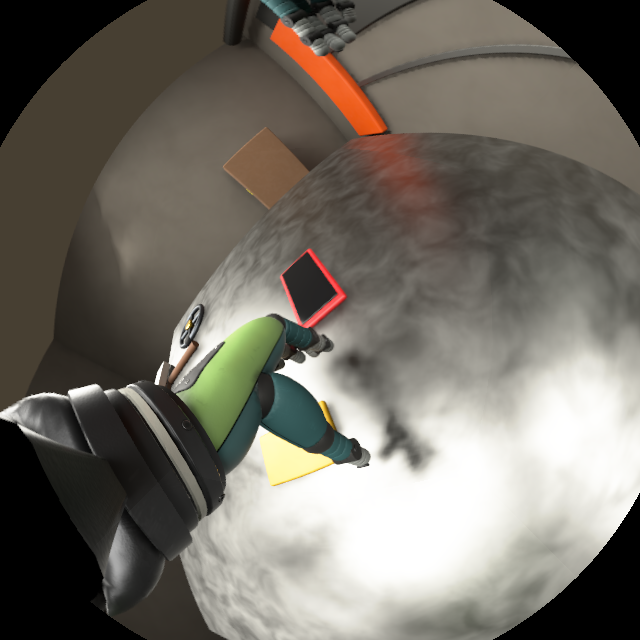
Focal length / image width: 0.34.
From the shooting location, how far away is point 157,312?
1508 mm

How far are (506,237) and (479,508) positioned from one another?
245 mm

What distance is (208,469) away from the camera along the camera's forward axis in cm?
5.0

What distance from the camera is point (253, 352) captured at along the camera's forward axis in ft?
0.328

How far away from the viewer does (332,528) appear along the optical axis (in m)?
0.136

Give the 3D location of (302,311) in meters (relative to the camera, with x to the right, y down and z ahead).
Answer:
(-0.023, -0.011, 0.284)

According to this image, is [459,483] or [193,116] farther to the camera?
[193,116]

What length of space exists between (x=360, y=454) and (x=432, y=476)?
0.063 metres

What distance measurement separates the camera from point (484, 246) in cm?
17.2

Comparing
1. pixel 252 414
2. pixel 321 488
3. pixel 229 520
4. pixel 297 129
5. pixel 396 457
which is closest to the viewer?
pixel 252 414

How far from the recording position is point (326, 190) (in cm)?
46.2

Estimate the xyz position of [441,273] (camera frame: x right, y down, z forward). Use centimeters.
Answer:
(12.3, -4.7, 19.5)

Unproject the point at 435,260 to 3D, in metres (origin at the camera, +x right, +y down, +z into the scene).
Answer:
(0.123, -0.063, 0.205)

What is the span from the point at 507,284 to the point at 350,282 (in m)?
0.181

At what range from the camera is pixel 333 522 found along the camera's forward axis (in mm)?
140

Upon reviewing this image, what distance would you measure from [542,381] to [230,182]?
5.471 ft

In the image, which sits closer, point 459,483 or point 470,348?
point 459,483

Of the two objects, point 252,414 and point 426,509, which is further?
point 426,509

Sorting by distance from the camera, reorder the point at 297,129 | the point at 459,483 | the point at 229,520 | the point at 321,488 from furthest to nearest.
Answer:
the point at 297,129 > the point at 229,520 > the point at 321,488 > the point at 459,483

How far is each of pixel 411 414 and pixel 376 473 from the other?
58 millimetres

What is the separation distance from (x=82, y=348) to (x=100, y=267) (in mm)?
1006

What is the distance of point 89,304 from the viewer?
1.133m

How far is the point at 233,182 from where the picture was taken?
47.65 inches
